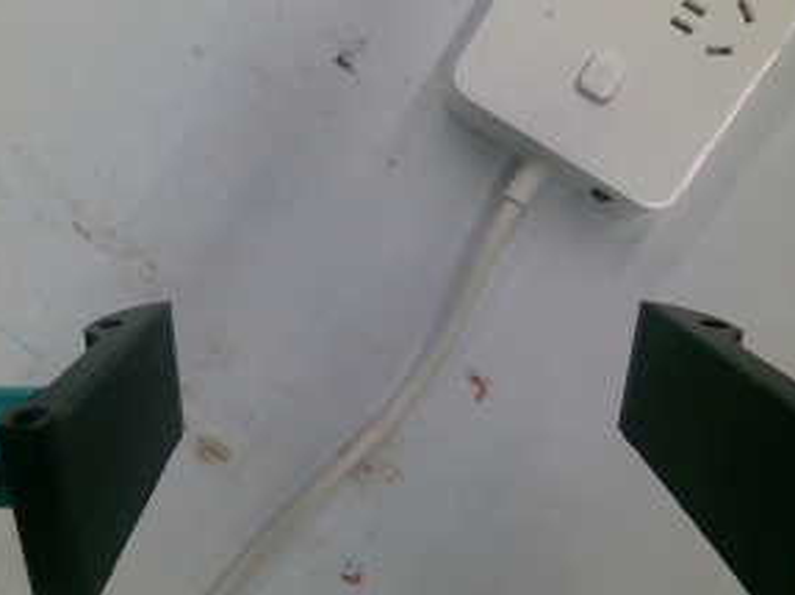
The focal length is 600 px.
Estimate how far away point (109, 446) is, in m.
0.081
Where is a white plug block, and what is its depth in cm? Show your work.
Position in the image: (605, 84)
Edge pixels: (450, 105), (740, 105)
Size in pixels = 740 - 450 = 290 px
Physical size: about 9.2 cm
Distance from the camera = focal length * physical size / size in pixels = 600 * 9.2 / 290 = 19.0 cm
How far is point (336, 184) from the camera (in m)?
0.234
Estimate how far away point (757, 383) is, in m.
0.077
